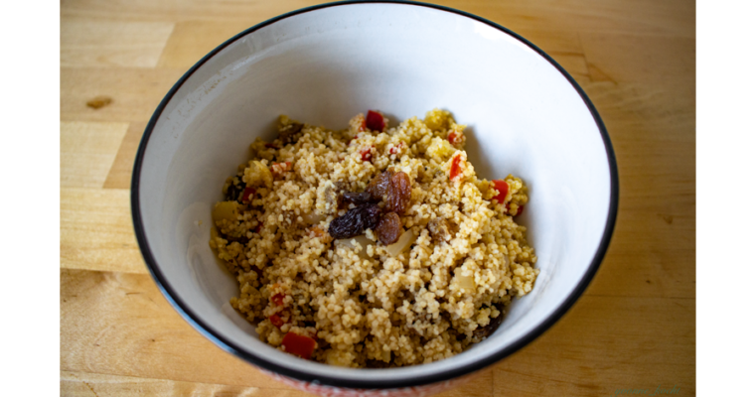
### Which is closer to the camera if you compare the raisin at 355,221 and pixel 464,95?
the raisin at 355,221

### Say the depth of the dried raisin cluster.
156 mm

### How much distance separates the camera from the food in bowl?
157 mm

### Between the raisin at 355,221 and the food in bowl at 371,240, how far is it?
8 mm

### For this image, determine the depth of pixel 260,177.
170 mm

